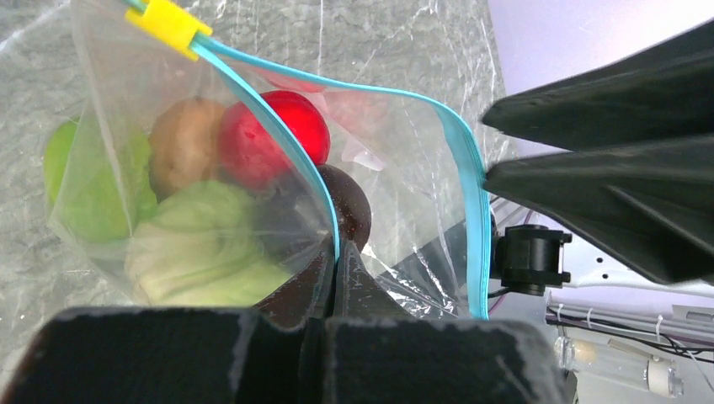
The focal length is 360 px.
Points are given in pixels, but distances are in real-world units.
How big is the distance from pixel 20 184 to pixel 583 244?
523mm

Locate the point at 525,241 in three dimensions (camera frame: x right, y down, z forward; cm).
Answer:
(21.2, 4.7, 45.2)

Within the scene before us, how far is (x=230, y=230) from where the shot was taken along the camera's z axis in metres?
0.21

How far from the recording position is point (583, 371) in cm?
76.9

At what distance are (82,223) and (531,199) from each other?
0.911 feet

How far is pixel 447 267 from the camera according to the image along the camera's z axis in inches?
20.51

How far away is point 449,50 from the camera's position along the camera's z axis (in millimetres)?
568

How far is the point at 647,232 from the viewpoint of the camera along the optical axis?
12.8 centimetres

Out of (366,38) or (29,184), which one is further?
(366,38)

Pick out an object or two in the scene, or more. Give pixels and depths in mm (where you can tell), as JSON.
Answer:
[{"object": "red fruit", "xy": [301, 124], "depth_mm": 228}, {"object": "yellow slider", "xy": [168, 21]}]

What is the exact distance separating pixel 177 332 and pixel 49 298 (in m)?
0.28

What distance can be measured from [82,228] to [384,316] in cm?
26.1

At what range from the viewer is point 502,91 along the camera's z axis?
68.1 cm

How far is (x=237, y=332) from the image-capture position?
0.108 ft

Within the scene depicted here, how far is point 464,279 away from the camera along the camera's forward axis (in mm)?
544

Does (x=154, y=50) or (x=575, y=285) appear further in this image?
(x=575, y=285)

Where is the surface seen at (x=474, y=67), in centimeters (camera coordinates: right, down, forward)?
(20.2, -23.4, 61.9)
